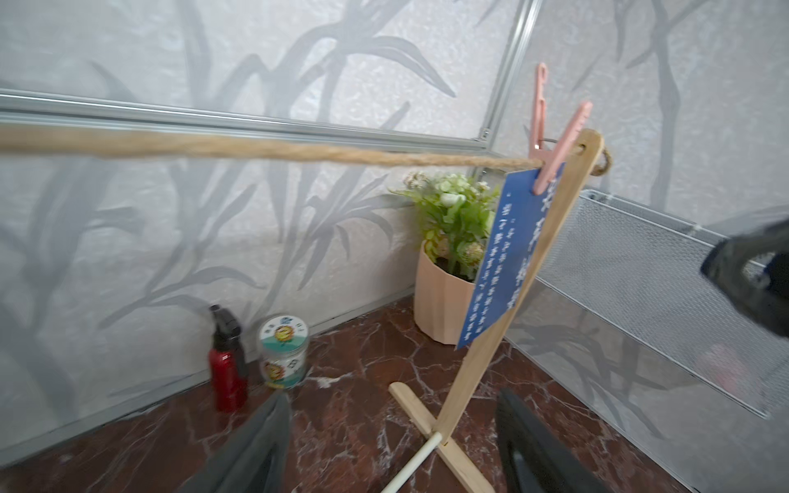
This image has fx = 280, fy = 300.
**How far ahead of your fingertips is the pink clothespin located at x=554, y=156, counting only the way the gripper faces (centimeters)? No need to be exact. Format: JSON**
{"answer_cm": 13}

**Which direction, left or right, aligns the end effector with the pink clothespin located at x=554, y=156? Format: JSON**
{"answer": "right"}

